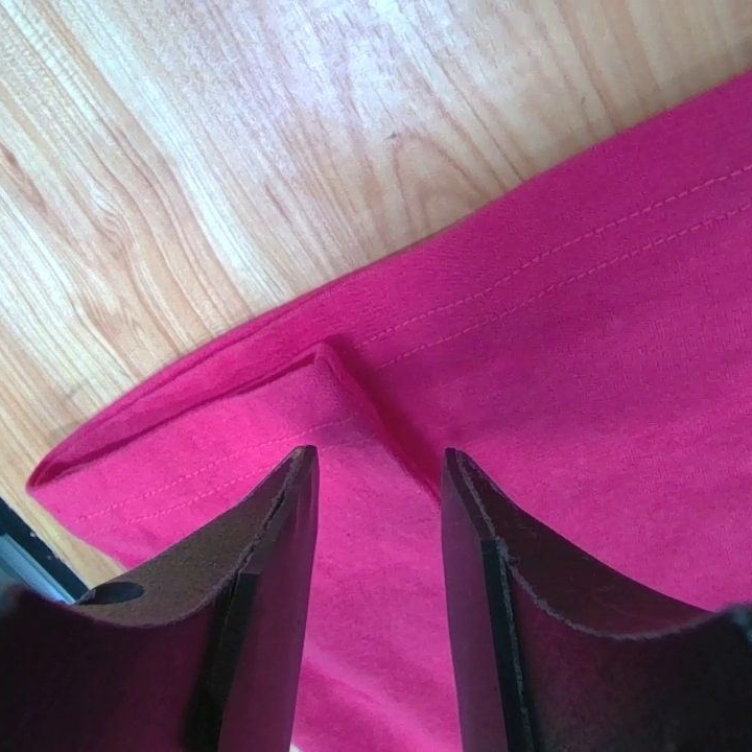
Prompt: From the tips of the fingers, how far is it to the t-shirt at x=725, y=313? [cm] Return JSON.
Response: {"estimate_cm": 7.8}

